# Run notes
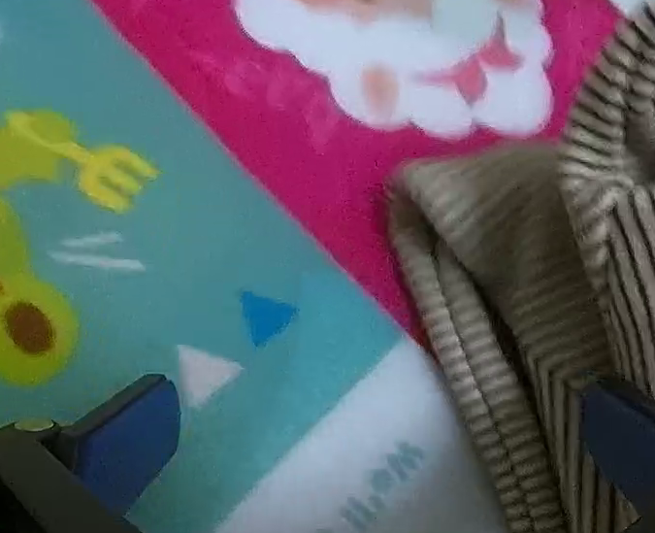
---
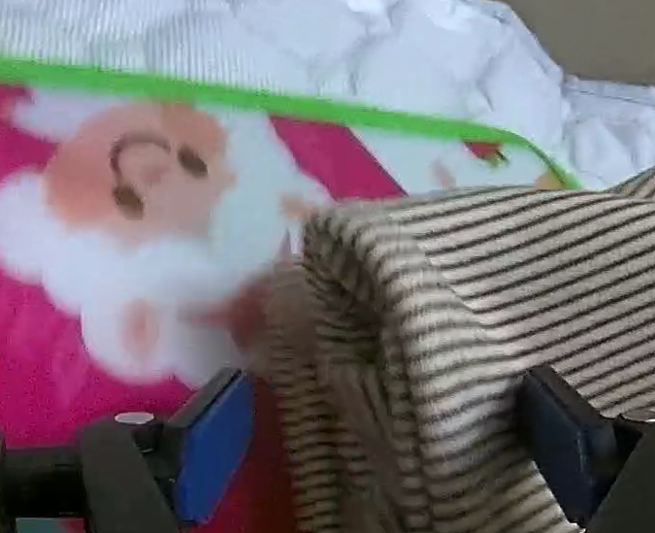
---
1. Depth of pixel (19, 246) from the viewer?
18.4 cm
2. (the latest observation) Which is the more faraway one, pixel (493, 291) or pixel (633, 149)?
Pixel (633, 149)
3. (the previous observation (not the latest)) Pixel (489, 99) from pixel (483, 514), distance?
13.3 cm
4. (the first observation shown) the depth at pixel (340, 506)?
16.2 cm
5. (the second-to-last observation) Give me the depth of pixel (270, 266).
18.4 cm
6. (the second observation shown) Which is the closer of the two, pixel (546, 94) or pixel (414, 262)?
Pixel (414, 262)
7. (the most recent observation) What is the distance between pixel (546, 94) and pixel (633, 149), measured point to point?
6.7 cm
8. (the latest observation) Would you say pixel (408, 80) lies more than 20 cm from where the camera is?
Yes
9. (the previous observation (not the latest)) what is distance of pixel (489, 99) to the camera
23.3 cm
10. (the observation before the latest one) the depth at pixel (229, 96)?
20.3 cm
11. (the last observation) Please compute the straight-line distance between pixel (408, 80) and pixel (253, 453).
22.1 cm
